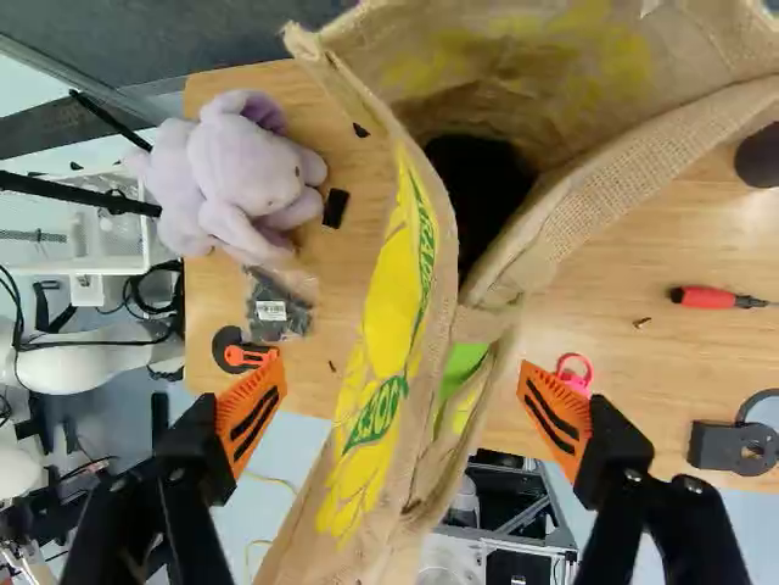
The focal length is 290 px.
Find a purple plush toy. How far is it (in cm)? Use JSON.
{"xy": [228, 182], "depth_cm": 34.2}
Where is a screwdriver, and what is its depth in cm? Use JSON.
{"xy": [701, 297], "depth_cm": 35.6}
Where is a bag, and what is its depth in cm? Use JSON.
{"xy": [612, 94], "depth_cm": 17.7}
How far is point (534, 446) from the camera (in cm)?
44.2
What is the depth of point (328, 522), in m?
0.255
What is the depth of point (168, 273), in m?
0.861
